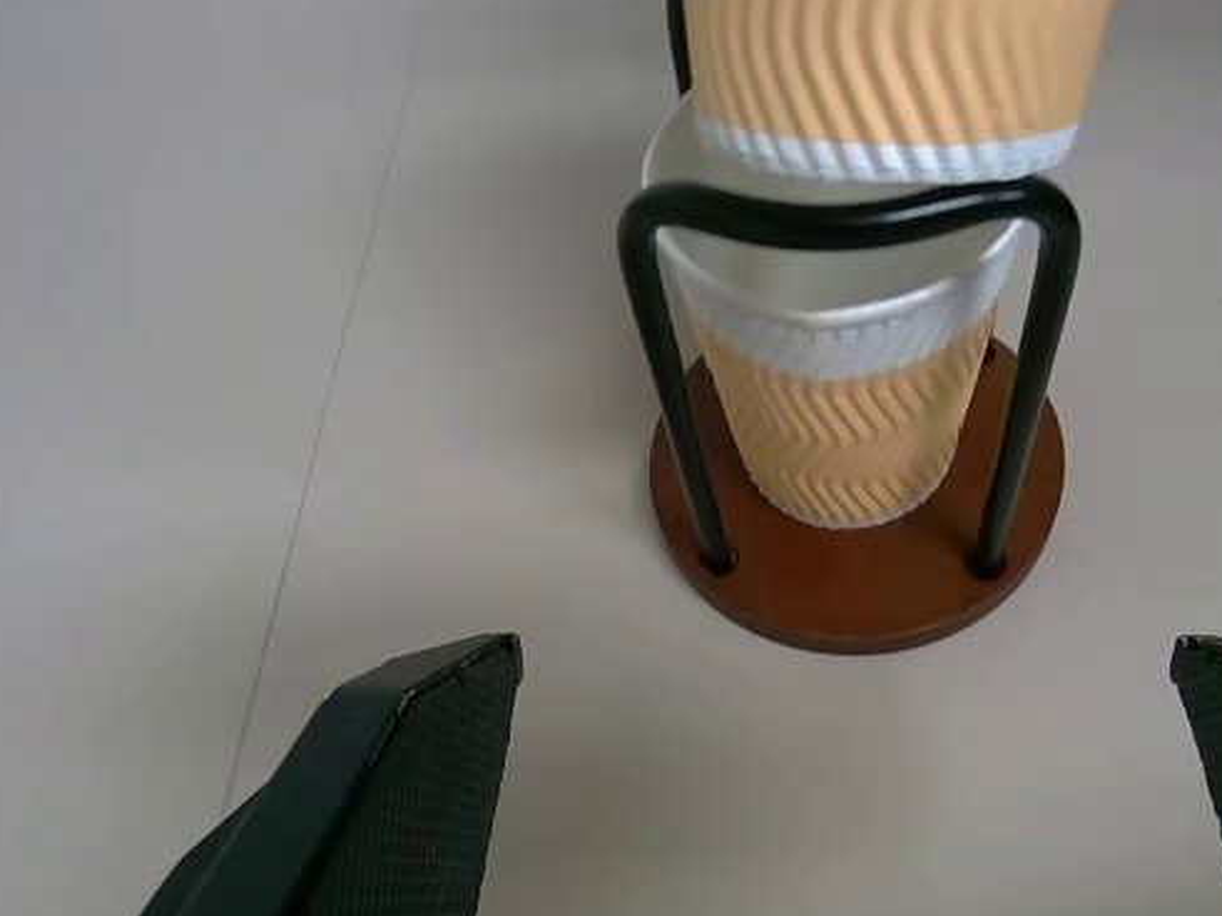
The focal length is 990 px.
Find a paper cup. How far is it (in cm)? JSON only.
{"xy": [919, 88], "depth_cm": 12.0}
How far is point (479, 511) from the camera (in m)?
0.268
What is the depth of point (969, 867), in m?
0.216
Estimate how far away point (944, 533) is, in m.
0.231
